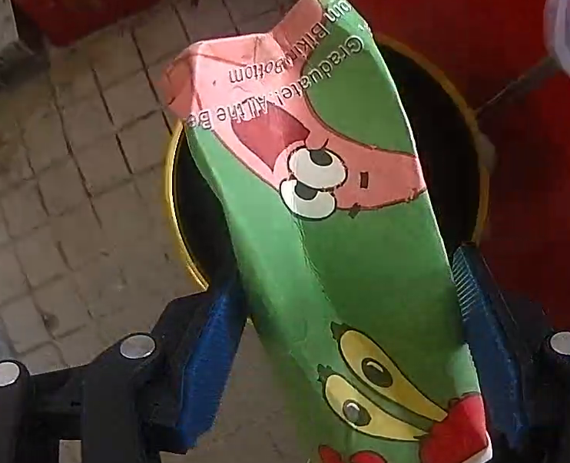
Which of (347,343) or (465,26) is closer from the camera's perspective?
(347,343)

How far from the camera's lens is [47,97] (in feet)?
2.75

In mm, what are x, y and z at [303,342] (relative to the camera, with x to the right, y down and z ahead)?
(4, 26, 111)

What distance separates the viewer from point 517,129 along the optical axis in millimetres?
381

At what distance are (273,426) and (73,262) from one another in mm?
459

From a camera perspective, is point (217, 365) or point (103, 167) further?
point (103, 167)

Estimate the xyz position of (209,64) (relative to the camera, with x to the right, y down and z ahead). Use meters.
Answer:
(-0.019, -0.040, 0.111)

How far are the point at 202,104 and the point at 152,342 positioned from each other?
0.188 feet

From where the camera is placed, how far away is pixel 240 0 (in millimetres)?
849

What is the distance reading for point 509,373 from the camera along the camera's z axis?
0.07 metres

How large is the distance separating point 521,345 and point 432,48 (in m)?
0.44

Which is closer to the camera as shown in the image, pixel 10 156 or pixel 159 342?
pixel 159 342

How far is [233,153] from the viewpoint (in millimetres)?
111

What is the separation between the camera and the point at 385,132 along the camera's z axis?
0.350 feet

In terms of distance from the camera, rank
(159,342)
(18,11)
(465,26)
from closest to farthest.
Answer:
(159,342) → (465,26) → (18,11)

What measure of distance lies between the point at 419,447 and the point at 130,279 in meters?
0.78

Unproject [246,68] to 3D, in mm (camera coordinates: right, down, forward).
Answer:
(-10, -40, 113)

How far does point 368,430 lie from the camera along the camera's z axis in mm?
109

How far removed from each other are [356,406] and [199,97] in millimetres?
83

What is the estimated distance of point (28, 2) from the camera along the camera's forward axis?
654mm

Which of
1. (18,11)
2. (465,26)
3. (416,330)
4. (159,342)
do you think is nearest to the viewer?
(159,342)

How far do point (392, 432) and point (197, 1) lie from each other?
915mm

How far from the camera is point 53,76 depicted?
0.84 meters
